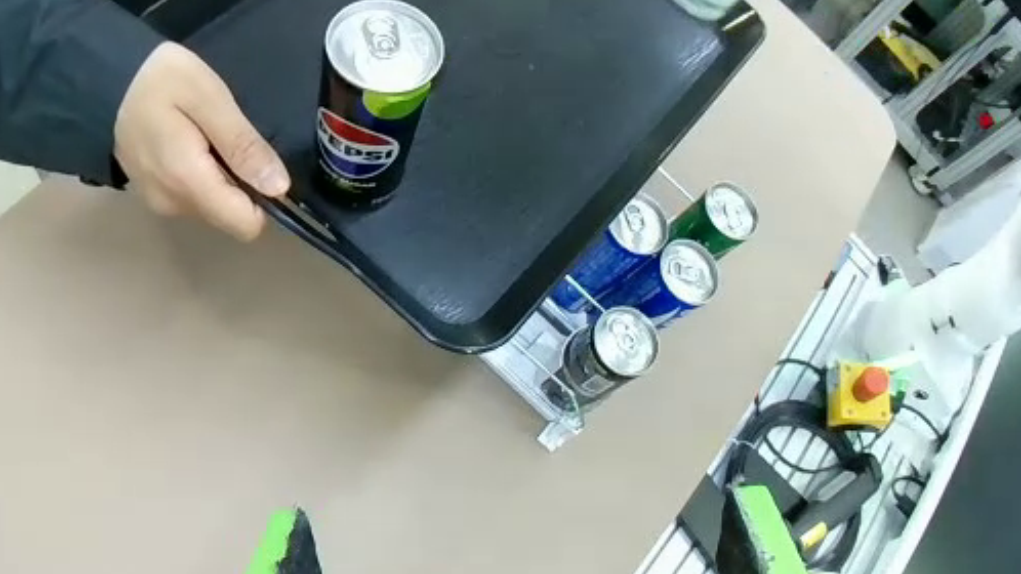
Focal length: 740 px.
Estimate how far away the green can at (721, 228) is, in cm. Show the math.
Real span ≈ 4.7 cm
Opposite edges: (695, 202), (737, 244)
Span in the image = √((737 - 695)² + (244 - 202)²) = 59 px
Distance from the camera = focal length · real span / span in the image = 740 · 4.7 / 59 = 58.9 cm
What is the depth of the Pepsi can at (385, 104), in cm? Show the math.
Real span ≈ 5.0 cm
Opposite edges: (320, 97), (422, 108)
Span in the image = √((422 - 320)² + (108 - 97)²) = 103 px
Distance from the camera = focal length · real span / span in the image = 740 · 5.0 / 103 = 35.9 cm
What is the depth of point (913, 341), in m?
0.825
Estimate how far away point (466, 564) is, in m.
0.563
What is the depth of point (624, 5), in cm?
52.4
